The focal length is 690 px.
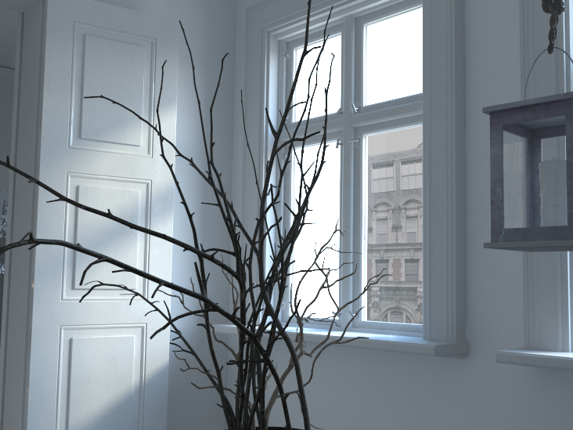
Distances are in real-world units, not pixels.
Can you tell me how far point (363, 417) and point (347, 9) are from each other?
198cm

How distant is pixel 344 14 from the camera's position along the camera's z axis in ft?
11.4

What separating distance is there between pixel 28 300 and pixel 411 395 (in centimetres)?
180

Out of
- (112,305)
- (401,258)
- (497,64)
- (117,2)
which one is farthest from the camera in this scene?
(117,2)

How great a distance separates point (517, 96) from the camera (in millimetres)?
2706

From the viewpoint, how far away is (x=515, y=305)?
2.64m

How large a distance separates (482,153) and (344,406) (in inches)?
53.3

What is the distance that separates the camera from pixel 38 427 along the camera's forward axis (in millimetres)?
3181

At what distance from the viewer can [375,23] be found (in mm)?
3417

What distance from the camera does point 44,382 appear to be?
3.21 meters

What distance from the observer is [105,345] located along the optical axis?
3.37 m

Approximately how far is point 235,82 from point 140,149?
0.85 meters

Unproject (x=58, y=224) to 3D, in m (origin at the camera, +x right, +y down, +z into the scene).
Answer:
(-1.06, 0.04, 3.29)

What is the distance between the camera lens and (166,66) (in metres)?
3.64

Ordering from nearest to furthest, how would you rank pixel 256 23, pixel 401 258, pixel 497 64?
pixel 497 64 < pixel 401 258 < pixel 256 23

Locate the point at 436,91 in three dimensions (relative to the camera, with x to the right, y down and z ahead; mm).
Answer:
(637, -526, 2927)

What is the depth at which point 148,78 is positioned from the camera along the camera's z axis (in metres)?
3.59

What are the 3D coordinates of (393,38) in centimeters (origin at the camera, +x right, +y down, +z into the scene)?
(51, -85, 332)

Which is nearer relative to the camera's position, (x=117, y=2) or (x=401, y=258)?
(x=401, y=258)

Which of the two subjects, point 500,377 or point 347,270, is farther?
point 347,270

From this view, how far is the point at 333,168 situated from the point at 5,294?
68.3 inches

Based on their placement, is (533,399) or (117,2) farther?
(117,2)

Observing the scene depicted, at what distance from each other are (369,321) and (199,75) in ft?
5.62
